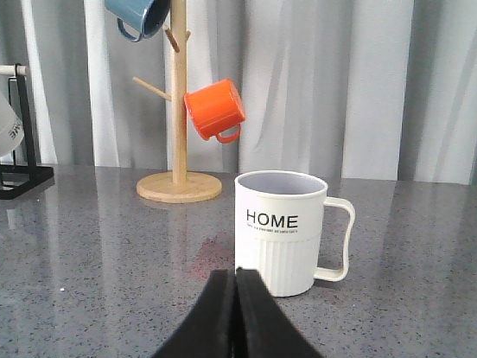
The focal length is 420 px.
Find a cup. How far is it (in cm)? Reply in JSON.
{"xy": [281, 203], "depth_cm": 34.5}
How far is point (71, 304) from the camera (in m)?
0.36
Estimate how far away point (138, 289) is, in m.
0.39
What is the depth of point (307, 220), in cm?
35.5
